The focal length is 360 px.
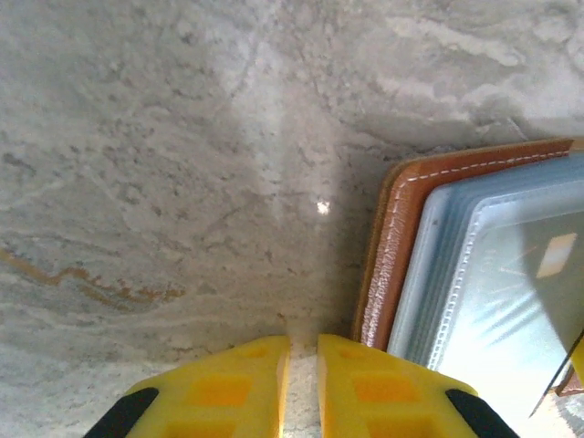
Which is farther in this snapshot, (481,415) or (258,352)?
(258,352)

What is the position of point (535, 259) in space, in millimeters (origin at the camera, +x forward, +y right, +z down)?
(79, 53, 9)

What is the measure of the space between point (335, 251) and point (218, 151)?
35mm

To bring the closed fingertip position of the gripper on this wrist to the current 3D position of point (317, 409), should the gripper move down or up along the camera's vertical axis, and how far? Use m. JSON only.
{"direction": "down", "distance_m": 0.023}

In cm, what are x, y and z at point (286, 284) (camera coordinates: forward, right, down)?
(8.2, -0.2, 1.5)

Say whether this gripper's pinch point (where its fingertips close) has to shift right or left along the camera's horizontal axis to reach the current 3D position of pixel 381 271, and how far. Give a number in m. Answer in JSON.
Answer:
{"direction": "right", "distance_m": 0.017}

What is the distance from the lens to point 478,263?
0.239ft

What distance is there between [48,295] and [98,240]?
0.015 m

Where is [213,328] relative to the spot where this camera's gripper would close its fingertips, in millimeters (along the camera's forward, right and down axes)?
(-12, -20, -10)

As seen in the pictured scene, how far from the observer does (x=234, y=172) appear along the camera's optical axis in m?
0.066

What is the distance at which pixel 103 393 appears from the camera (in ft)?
0.262

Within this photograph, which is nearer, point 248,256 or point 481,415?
point 481,415

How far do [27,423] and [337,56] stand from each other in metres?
0.099

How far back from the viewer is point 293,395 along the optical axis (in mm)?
103

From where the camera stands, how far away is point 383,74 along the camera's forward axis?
0.066m

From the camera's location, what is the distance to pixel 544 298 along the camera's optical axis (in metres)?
0.088

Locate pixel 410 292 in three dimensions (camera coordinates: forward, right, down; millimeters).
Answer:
(79, 25, 16)

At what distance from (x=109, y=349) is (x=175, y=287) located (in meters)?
0.020

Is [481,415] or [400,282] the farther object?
[400,282]

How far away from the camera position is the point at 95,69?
0.170 feet

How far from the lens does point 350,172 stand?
0.242 feet

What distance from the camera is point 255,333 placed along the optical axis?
8.6 cm

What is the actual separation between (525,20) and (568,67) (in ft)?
0.062

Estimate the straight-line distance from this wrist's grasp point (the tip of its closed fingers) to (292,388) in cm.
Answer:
1.5

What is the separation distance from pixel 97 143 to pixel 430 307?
0.237ft
